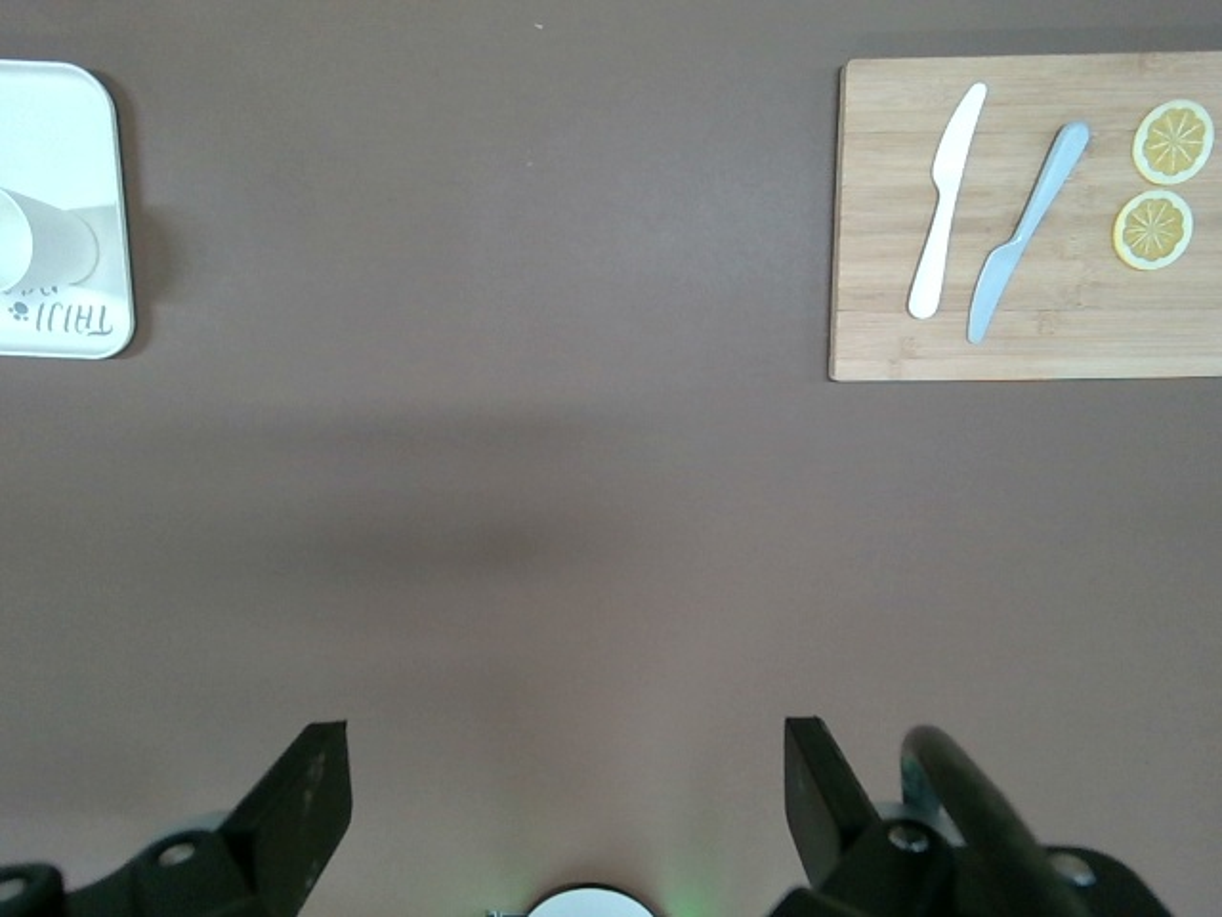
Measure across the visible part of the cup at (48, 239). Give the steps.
Actual span ~ 5.9 cm
Endpoints: (48, 205), (48, 285)
Span in pixels = 285 - 205 = 80 px
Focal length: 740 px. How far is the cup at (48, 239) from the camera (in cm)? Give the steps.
Distance = focal length * actual span / span in pixels = 740 * 5.9 / 80 = 54.6 cm
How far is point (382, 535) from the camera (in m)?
0.632
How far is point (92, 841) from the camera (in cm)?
69.2
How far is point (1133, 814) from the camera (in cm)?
67.8
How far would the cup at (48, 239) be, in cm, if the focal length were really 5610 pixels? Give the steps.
Distance = focal length * actual span / span in pixels = 5610 * 5.9 / 80 = 413.7 cm
